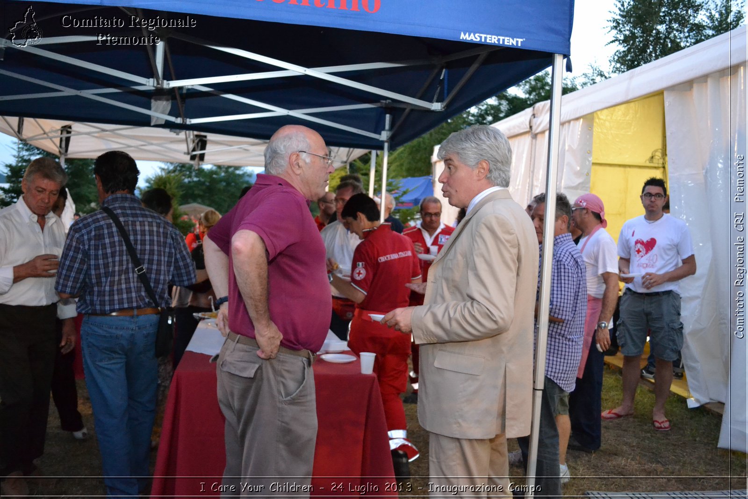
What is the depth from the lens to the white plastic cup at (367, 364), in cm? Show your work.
Edge pixels: (367, 352), (367, 374)
Physical size parallel to the image plane ~ 10.8 cm
Size in the image = 374 - 352 = 22 px
Focal length ~ 570 px
Distance = focal length * physical size / size in the image = 570 * 10.8 / 22 = 279.8 cm
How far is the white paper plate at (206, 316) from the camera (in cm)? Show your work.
Edge pixels: (193, 317), (217, 315)
Physical size parallel to the image plane ~ 15.5 cm
Size in the image = sqrt((217 - 193)**2 + (317 - 315)**2) = 24 px
Distance = focal length * physical size / size in the image = 570 * 15.5 / 24 = 368.1 cm
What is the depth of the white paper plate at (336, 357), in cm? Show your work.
Edge pixels: (320, 357), (356, 357)
Physical size parallel to the image plane ~ 18.7 cm
Size in the image = 356 - 320 = 36 px
Distance = focal length * physical size / size in the image = 570 * 18.7 / 36 = 296.1 cm
